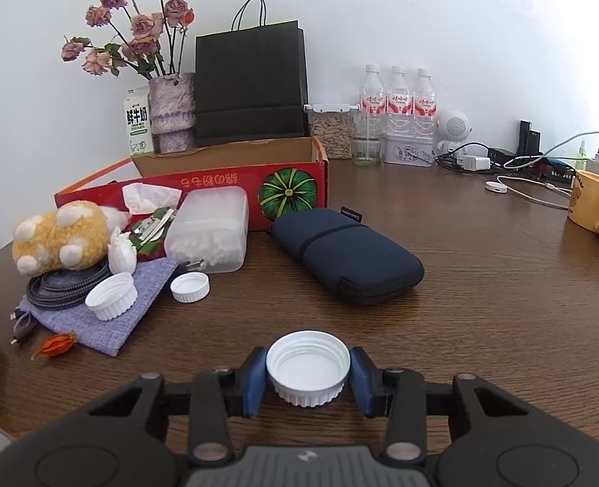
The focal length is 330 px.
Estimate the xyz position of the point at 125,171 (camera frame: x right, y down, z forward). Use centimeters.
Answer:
(-29.4, -12.8, 49.3)

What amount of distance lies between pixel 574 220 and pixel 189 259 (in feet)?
1.69

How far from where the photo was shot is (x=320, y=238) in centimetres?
25.3

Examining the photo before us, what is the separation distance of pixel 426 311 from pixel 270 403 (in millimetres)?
124

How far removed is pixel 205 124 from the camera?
0.72 metres

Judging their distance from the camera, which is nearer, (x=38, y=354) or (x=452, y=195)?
(x=38, y=354)

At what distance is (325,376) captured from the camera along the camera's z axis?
0.13 metres

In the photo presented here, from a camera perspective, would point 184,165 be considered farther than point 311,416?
Yes

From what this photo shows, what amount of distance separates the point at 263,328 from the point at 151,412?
0.453ft

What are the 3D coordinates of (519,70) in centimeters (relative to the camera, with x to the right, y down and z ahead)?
(56.6, -47.7, 63.1)

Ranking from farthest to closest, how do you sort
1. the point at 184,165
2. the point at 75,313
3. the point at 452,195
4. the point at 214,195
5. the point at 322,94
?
1. the point at 322,94
2. the point at 184,165
3. the point at 452,195
4. the point at 214,195
5. the point at 75,313

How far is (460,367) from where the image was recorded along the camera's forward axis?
0.16m

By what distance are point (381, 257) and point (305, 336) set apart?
0.330 feet

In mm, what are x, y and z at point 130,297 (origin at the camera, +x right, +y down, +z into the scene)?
(-121, 36, 211)

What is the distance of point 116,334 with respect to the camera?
188 mm

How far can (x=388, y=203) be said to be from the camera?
423 mm

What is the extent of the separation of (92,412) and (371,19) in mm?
875

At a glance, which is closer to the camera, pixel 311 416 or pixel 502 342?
pixel 311 416

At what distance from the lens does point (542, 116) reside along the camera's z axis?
664 millimetres

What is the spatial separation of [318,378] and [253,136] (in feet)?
2.19

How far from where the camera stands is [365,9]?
2.136 ft

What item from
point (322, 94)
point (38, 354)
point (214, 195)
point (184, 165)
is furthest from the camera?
point (322, 94)

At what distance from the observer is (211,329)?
0.20 meters
